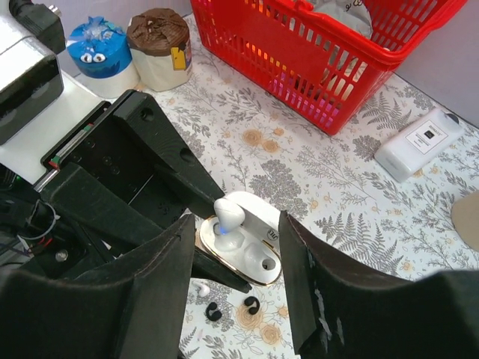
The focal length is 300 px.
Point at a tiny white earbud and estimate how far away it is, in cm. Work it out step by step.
Position in the image: (230, 213)
Edge pixels: (217, 216), (244, 215)
Span in the image = √((244 - 217)² + (216 - 215)²) = 27 px
Actual span ≈ 1.5 cm
Depth = focal length · actual span / span in the image = 300 · 1.5 / 27 = 16.7 cm
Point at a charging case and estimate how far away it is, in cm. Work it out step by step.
Position in the image: (248, 250)
Edge pixels: (228, 267), (272, 206)
Span in the image = √((272 - 228)² + (267 - 206)²) = 75 px
Actual span ≈ 4.3 cm
Depth = focal length · actual span / span in the image = 300 · 4.3 / 75 = 17.2 cm
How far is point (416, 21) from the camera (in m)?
0.58
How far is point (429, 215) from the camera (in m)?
0.53
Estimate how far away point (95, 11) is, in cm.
63.6
